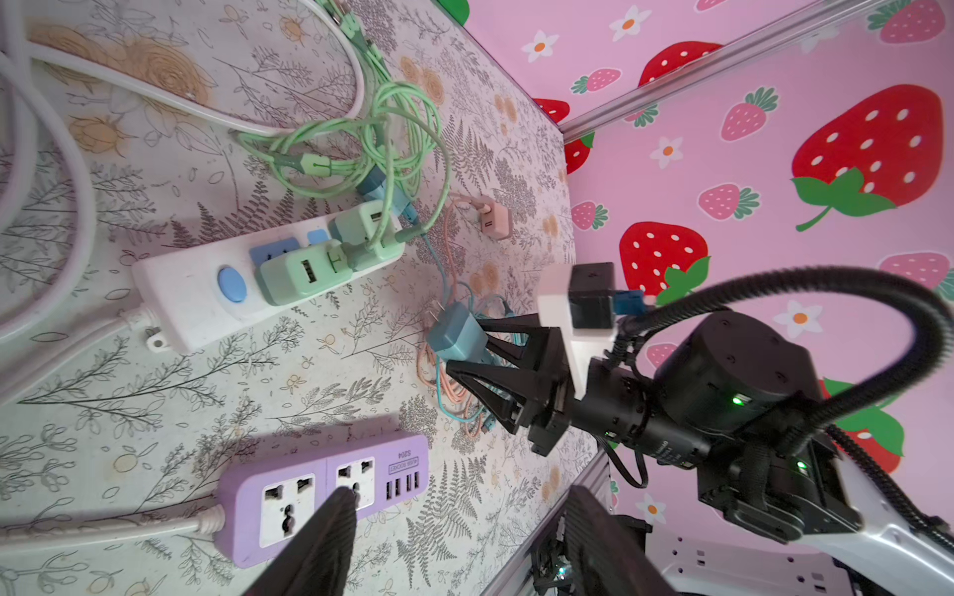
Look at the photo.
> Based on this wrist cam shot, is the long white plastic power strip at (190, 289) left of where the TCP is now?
yep
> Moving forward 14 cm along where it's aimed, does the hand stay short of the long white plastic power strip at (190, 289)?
nope
